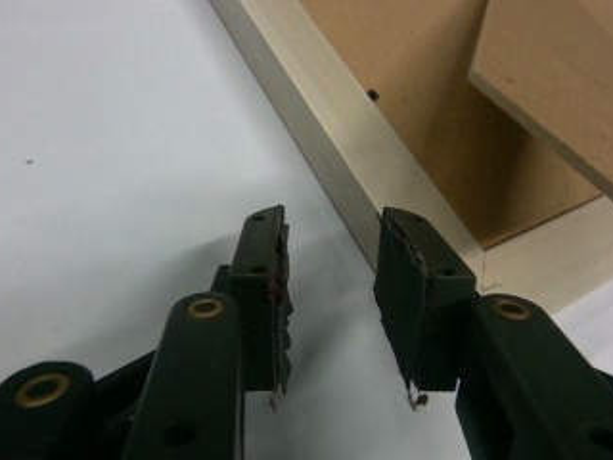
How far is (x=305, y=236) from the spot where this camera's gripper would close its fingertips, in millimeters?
19

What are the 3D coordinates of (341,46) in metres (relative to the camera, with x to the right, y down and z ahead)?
(0.013, -0.069, 0.157)

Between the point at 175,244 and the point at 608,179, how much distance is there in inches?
4.05

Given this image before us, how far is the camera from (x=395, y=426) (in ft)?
0.35

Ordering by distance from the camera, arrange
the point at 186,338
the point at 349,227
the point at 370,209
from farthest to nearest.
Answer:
the point at 349,227
the point at 370,209
the point at 186,338

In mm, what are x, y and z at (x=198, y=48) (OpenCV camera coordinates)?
(-43, -71, 162)

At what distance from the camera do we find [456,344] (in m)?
0.08

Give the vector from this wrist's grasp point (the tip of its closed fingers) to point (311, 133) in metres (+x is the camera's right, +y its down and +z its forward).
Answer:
(-0.005, -0.037, 0.012)

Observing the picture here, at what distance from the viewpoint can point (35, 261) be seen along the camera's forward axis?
0.11 metres

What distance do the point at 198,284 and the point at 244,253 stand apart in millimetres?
40

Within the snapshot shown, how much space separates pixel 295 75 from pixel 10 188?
0.296 feet

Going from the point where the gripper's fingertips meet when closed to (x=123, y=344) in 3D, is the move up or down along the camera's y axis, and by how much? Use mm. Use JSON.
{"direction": "down", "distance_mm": 21}

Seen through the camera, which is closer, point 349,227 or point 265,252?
point 265,252

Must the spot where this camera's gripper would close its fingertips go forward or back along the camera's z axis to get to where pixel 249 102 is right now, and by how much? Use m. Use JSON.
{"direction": "forward", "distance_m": 0.040}

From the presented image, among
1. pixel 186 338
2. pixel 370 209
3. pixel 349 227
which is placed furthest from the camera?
pixel 349 227

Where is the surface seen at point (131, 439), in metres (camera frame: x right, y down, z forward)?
(-0.020, 0.024, 0.047)

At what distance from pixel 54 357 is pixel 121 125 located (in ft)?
0.25

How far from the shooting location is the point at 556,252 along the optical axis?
0.12 m

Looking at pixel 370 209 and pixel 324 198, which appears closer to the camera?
pixel 370 209

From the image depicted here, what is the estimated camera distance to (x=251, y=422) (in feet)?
0.33

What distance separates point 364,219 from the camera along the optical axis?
0.11 metres

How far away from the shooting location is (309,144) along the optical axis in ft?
0.44

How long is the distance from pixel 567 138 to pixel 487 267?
40 mm

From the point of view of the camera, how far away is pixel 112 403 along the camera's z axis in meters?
0.06

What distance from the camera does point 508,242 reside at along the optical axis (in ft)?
0.38

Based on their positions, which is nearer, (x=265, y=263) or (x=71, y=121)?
(x=265, y=263)

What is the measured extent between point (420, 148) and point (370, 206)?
4.5 centimetres
